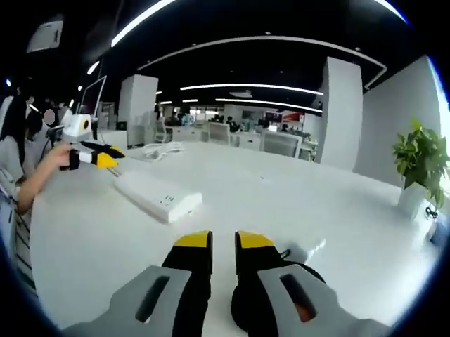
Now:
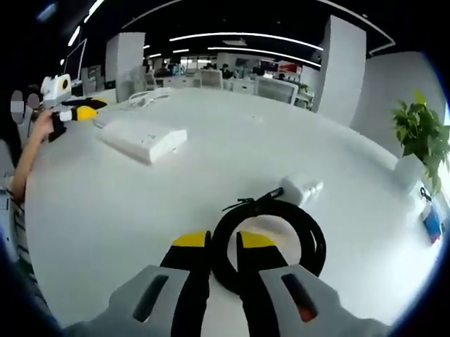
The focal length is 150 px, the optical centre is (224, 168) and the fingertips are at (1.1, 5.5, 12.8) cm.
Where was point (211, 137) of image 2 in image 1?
[223, 201]
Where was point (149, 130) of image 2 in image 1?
[166, 191]
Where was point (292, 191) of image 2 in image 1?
[299, 252]
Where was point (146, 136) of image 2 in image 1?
[164, 198]
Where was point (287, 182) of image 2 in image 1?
[294, 245]
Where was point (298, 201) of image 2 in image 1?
[304, 259]
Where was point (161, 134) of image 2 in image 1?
[179, 198]
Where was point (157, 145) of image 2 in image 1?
[176, 208]
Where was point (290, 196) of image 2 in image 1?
[297, 256]
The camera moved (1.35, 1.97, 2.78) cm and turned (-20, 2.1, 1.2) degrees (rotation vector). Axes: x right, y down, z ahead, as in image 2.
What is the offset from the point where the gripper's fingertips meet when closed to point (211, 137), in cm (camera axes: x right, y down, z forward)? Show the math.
Same point in image 1: (223, 201)
Lens distortion: too large to triangulate
Estimated depth ≈ 31.4 cm
Right of the camera ≈ -2.9 cm
Down from the camera ≈ -6.6 cm
Offset = (right, down, depth) − fingertips = (-2.9, -6.6, 31.4) − (1.1, 5.5, 12.8) = (-4.0, -12.1, 18.6) cm
Between the fingers? no
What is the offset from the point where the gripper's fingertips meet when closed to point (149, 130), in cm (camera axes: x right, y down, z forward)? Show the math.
Same point in image 1: (166, 191)
Lens distortion: too large to triangulate
Estimated depth ≈ 23.9 cm
Right of the camera ≈ -13.5 cm
Down from the camera ≈ -6.8 cm
Offset = (right, down, depth) − fingertips = (-13.5, -6.8, 23.9) − (1.1, 5.5, 12.8) = (-14.6, -12.3, 11.1) cm
Between the fingers? no
